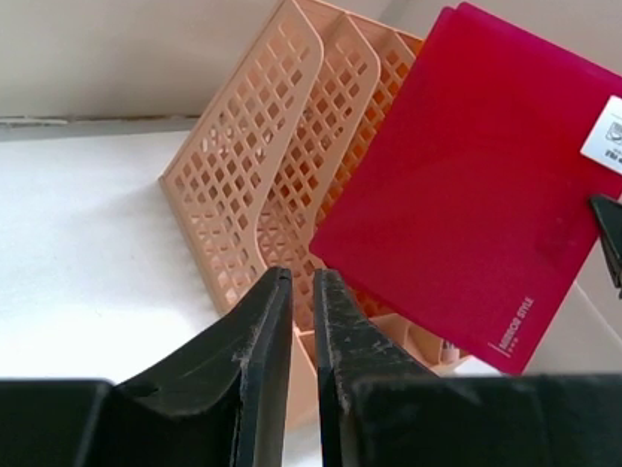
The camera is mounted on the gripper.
Camera distance of the spot at pixel (498,142)?
54.6 cm.
Determine the distance from the spot at pixel (476,278) to the spot at pixel (498,142).
13.0 cm.
depth from camera for the spot at pixel (476,278)
54.5 cm.
How far back from the lens is the spot at pixel (546,263)?
53.0 cm.
Please report the distance between the lens and the spot at pixel (457,282).
54.9 cm.
distance camera the spot at pixel (46,296)
51.4 cm.
I'd like to know the distance between the spot at pixel (179,293) and the spot at pixel (46,296).
13.0 cm.
